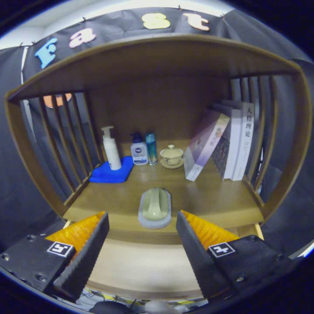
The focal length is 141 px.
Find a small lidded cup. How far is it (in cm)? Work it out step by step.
Pixel: (171, 154)
Edge pixels: (160, 157), (182, 157)
Apparent span = 182 - 160 = 22 px
Actual span ≈ 7.6 cm
Depth = focal length * actual span / apparent span = 141 * 7.6 / 22 = 48.7 cm
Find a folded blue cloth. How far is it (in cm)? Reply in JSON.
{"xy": [109, 173], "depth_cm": 48.1}
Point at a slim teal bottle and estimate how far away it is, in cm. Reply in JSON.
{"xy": [151, 148], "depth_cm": 50.7}
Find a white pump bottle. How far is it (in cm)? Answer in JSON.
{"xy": [111, 148], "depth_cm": 48.5}
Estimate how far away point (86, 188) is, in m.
0.440
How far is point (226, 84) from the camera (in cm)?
36.0
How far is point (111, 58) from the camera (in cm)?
17.9
